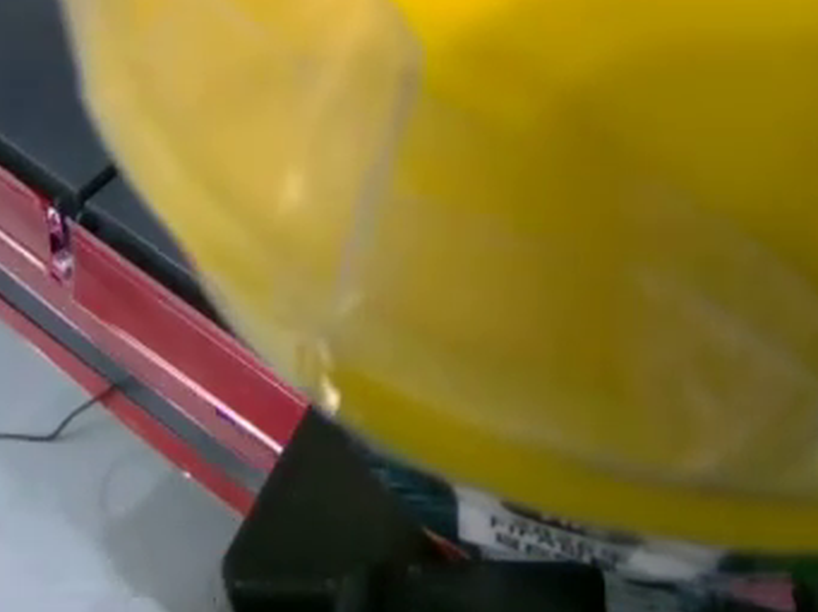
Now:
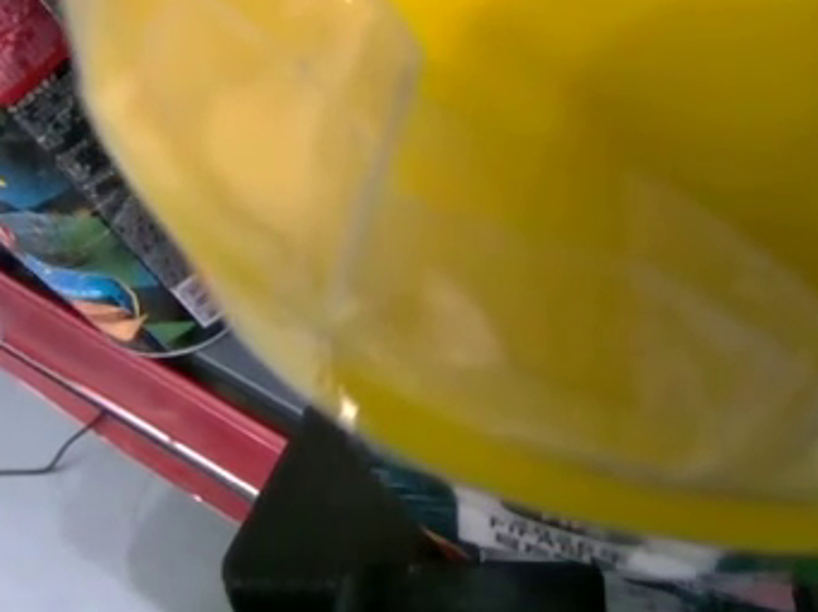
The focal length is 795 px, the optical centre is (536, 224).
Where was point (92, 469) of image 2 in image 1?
[94, 440]
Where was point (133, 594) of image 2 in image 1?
[125, 574]
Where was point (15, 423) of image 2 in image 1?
[23, 389]
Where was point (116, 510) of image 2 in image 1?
[114, 484]
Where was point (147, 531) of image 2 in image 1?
[143, 509]
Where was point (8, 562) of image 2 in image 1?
[3, 527]
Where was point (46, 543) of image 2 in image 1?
[42, 511]
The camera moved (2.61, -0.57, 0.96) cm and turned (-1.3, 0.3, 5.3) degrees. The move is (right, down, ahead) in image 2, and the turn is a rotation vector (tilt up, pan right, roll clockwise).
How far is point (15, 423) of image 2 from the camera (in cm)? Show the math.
In image 1: (23, 389)
Lens distortion: small
With the camera's turn undone = (23, 389) rotated by (1.3, -0.3, -5.3) degrees = (36, 418)
Parallax in x = 36 − 15 = 21 px
Pixels from centre = 36 − 536 = -500 px
Depth = (focal length × move right − pixels from centre × move ahead) / parallax = (795 × 2.61 − (-500) × 0.96) / 21 = (2074.95 − (-480)) / 21 = 2554.95 / 21 = 121.7 cm
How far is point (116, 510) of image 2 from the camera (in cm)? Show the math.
In image 1: (114, 484)
Lens distortion: small
With the camera's turn undone = (114, 484) rotated by (1.3, -0.3, -5.3) degrees = (137, 503)
Parallax in x = 137 − 116 = 21 px
Pixels from centre = 137 − 536 = -399 px
Depth = (focal length × move right − pixels from centre × move ahead) / parallax = (795 × 2.61 − (-399) × 0.96) / 21 = (2074.95 − (-383.04)) / 21 = 2457.99 / 21 = 117.0 cm
